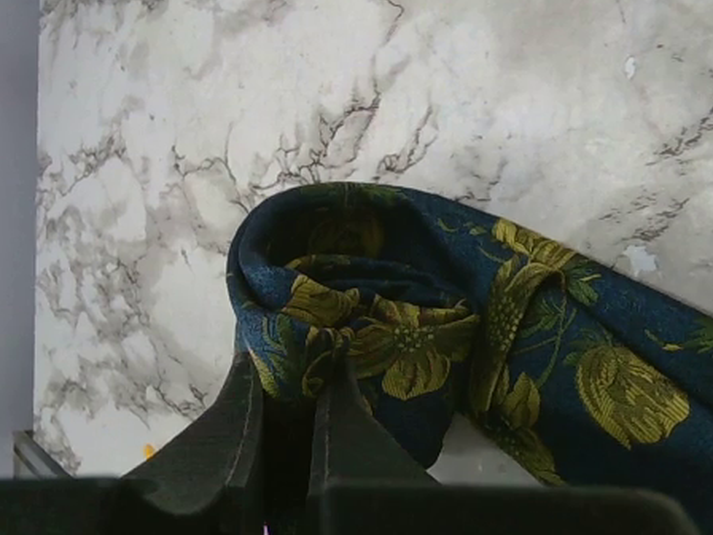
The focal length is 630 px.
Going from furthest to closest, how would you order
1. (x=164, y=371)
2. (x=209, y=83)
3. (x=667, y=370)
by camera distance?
(x=164, y=371) → (x=209, y=83) → (x=667, y=370)

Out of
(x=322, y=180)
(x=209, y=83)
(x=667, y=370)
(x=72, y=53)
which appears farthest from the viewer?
(x=72, y=53)

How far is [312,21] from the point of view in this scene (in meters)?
0.231

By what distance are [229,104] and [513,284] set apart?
0.172 metres

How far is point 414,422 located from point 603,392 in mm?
44

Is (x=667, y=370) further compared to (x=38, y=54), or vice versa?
(x=38, y=54)

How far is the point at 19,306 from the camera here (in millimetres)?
535

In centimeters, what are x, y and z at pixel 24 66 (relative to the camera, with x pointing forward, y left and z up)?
(52.5, 28.4, 17.2)

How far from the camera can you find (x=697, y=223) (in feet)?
0.439

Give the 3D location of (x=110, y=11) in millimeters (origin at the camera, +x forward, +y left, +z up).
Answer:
(377, 150, 155)

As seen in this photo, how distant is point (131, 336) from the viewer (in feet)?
1.161

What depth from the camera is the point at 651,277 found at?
140mm

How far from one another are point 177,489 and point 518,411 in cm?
9.8

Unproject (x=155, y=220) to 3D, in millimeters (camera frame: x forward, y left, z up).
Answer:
(330, 108, 25)

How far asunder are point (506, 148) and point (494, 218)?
2.0cm

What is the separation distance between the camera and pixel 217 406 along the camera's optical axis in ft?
0.345

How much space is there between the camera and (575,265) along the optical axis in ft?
0.480

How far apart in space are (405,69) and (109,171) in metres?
0.248

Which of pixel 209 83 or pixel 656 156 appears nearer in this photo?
pixel 656 156

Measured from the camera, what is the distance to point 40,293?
488 mm

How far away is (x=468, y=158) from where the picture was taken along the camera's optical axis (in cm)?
17.8

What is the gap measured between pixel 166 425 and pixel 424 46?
0.231 meters

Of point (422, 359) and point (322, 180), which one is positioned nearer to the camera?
point (422, 359)
